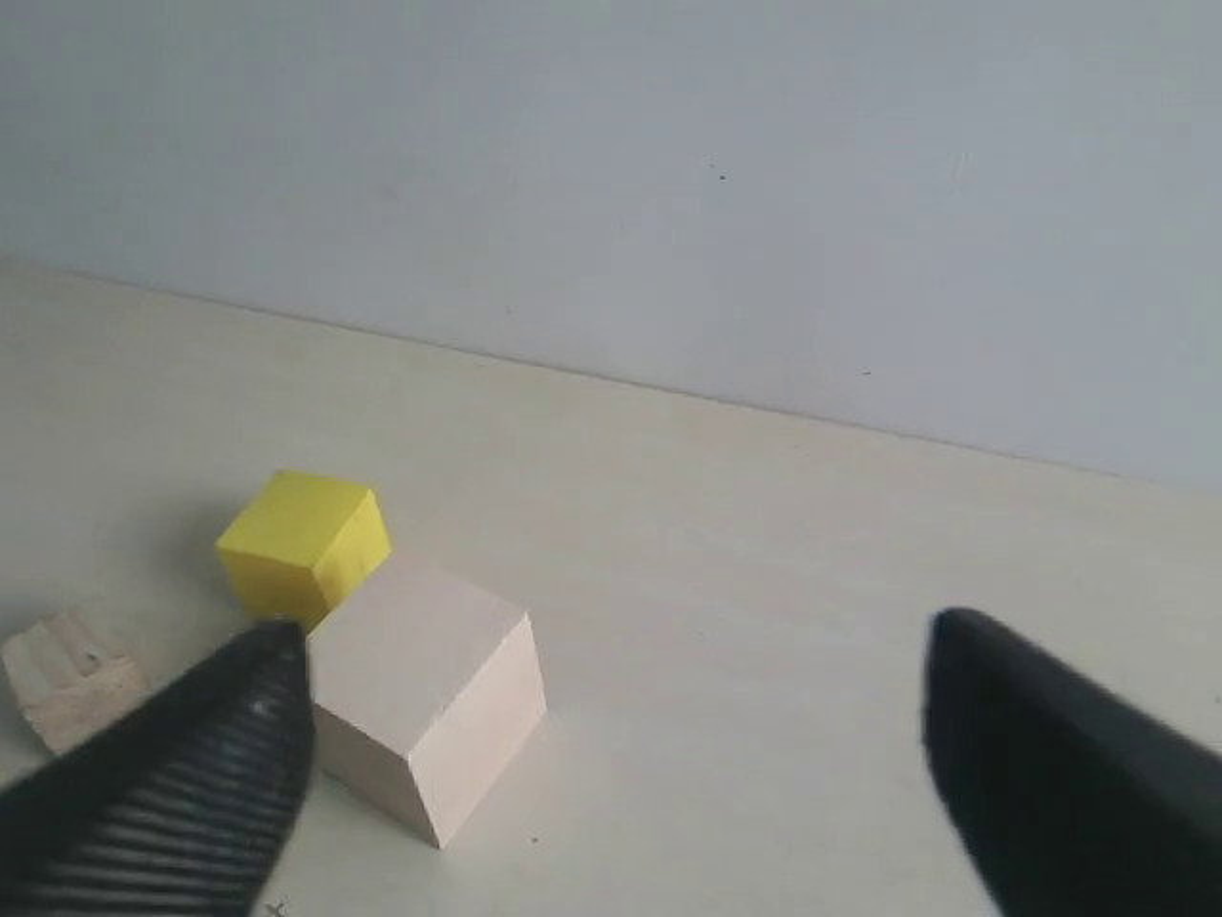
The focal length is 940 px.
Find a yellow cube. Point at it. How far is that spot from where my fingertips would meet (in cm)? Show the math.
Where the fingertips would meet: at (621, 684), depth: about 12.0 cm
Yellow cube: at (308, 539), depth: about 48.1 cm
Ahead = object depth - fingertip depth = 48.1 - 12.0 = 36.1 cm
Right of the fingertips: about -15.5 cm
Down from the fingertips: about 2.7 cm
Total distance = sqrt(ahead^2 + right^2 + down^2) = sqrt(36.1^2 + (-15.5)^2 + 2.7^2) = 39.4 cm
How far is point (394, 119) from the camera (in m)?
0.603
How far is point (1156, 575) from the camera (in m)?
0.506
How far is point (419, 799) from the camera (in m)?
0.392
